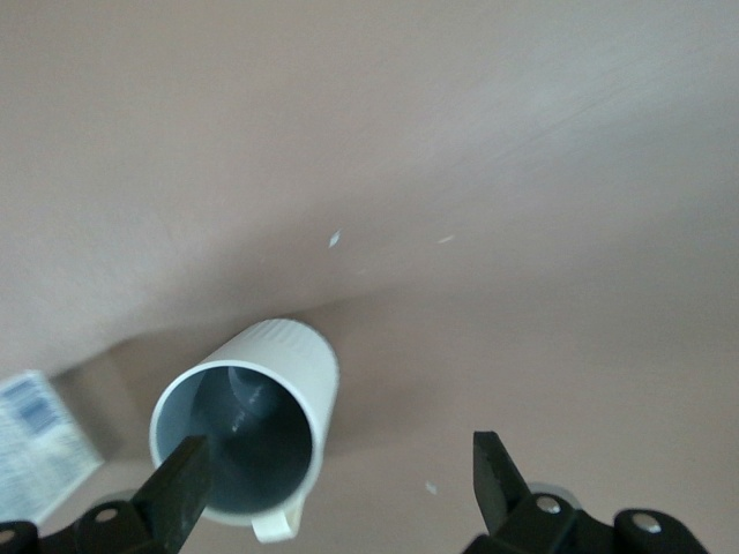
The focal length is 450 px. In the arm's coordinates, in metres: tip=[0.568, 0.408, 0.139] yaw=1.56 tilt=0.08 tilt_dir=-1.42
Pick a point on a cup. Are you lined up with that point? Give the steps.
Cup: pixel (260, 397)
Where the gripper would land: (370, 342)
Error right in the picture ≈ -0.071 m
Error up in the picture ≈ -0.032 m
Picture right, in the arm's axes = (cos(yaw), sin(yaw)) = (cos(1.56), sin(1.56)) = (0.011, 1.000)
Picture up, in the arm's axes = (-sin(yaw), cos(yaw)) = (-1.000, 0.011)
Move = error right × picture right + error up × picture up = -0.071 × (0.011, 1.000) + (-0.032) × (-1.000, 0.011) = (0.031, -0.071) m
New position = tip + move = (0.568, 0.408) + (0.031, -0.071) = (0.599, 0.337) m
Distance to move = √(0.031² + (-0.071)²) = 0.077 m
Lined up (within 0.02 m)? 0.077 ≥ 0.02, so no
